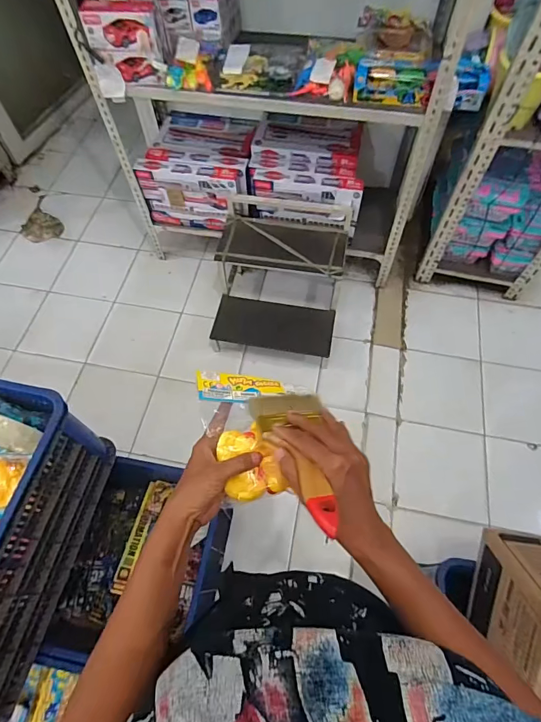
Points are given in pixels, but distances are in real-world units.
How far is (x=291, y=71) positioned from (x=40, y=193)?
4.903 ft

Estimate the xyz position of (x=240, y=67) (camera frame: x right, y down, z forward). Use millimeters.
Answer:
(-82, -806, 1097)

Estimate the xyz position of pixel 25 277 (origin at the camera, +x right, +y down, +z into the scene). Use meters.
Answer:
(-1.053, -0.359, 1.716)

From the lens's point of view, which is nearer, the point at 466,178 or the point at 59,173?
the point at 466,178

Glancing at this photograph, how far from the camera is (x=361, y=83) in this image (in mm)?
1063

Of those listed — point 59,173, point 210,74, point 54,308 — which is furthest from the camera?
point 59,173

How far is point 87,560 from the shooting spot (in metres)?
1.15

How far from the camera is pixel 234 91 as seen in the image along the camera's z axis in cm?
113.0

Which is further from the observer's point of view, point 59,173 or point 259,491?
point 59,173

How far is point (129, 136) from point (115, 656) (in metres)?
2.33

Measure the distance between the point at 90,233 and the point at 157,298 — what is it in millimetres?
488

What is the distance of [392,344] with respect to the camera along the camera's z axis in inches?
61.99

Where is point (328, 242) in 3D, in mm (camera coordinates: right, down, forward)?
(218, -442, 1497)

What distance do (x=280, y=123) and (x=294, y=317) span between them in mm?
714

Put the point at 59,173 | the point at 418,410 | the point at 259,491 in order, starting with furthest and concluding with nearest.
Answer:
1. the point at 59,173
2. the point at 418,410
3. the point at 259,491

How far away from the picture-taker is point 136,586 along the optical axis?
364 mm

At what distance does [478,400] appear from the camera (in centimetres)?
144.4

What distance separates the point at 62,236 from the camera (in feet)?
6.02

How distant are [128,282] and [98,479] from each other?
101.6cm

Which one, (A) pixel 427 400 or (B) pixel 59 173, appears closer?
(A) pixel 427 400

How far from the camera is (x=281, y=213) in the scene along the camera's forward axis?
4.848 feet

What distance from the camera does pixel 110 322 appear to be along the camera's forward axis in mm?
1641

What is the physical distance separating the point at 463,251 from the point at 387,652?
5.212 ft
